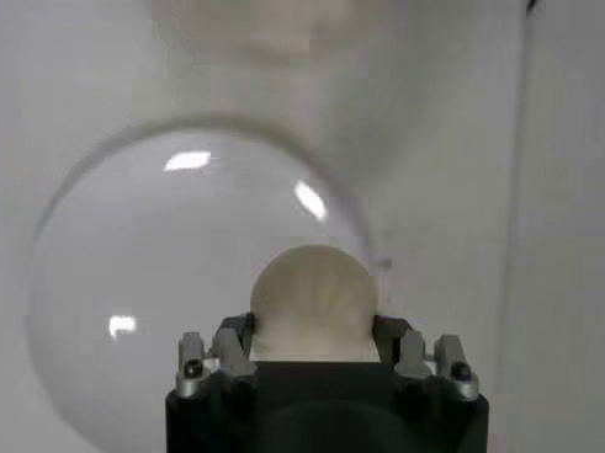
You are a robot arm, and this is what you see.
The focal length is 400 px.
From where the picture was taken, the spot at (165, 149) is about 14.3 inches away.
Seen from the camera, the spot at (56, 436) lies at a depth of 14.1 inches.
Measured from the camera, the spot at (452, 175) sits behind the bare plate at (143, 297) by 3.0 inches.
The distance between the camera and the spot at (170, 318) comes out to 15.0 inches.
